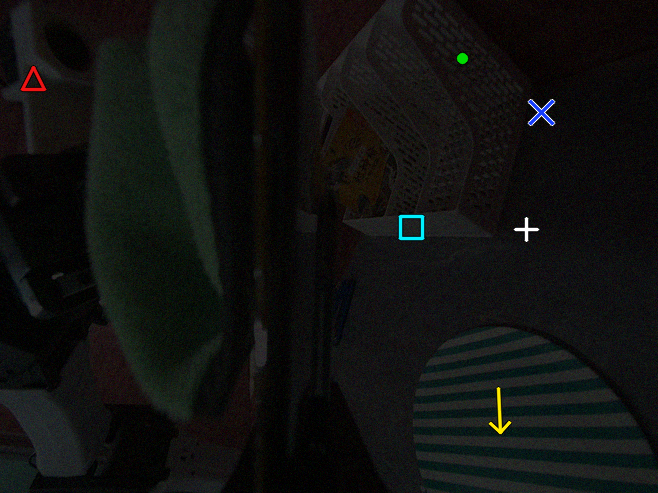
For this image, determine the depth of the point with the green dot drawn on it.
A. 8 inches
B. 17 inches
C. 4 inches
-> B
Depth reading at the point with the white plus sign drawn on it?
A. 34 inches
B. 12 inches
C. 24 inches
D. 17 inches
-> D
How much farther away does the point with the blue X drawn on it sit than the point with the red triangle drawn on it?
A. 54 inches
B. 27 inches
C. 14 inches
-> C
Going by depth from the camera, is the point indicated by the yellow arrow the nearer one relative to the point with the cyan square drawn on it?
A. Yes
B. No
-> A
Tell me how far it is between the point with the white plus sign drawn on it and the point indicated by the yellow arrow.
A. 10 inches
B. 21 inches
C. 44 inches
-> A
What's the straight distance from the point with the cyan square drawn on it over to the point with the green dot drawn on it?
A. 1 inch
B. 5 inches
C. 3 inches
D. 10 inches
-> D
